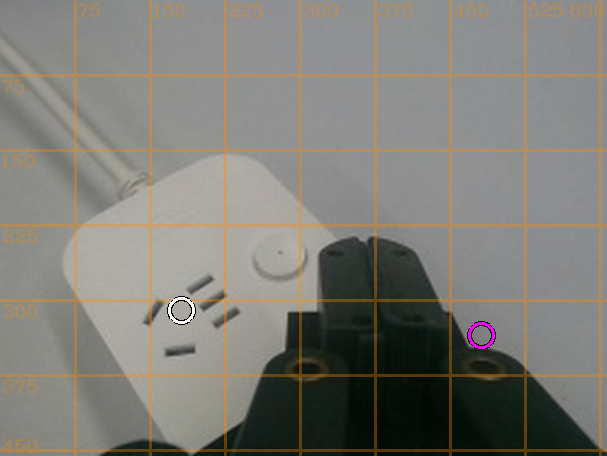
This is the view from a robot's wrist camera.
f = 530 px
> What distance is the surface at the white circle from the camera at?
Approx. 0.14 m
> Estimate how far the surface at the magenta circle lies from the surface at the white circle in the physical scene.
Approx. 0.10 m
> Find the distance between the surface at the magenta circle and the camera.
Approx. 0.17 m
